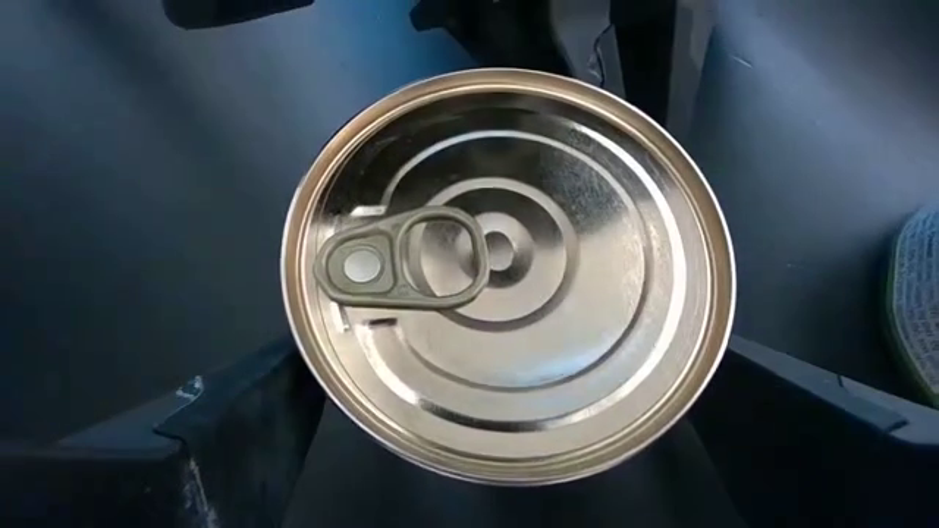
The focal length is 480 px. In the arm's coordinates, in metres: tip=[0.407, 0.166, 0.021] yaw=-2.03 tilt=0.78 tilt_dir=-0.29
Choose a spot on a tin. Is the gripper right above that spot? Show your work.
Tin: at (506, 263)
Where the gripper would land: (514, 345)
Gap right in the image ≈ 0.001 m
Gap up in the image ≈ 0.012 m
Image right, in the arm's axes = (cos(yaw), sin(yaw)) = (cos(-2.03), sin(-2.03)) = (-0.443, -0.896)
Image up, in the arm's axes = (-sin(yaw), cos(yaw)) = (0.896, -0.443)
Move = gap right × image right + gap up × image up = 0.001 × (-0.443, -0.896) + 0.012 × (0.896, -0.443) = (0.010, -0.006) m
Target = tip + move = (0.407, 0.166) + (0.010, -0.006) = (0.417, 0.160) m
Distance to move = √(0.010² + (-0.006)²) = 0.012 m
Lined up (within 0.02 m)? 0.012 < 0.02, so yes
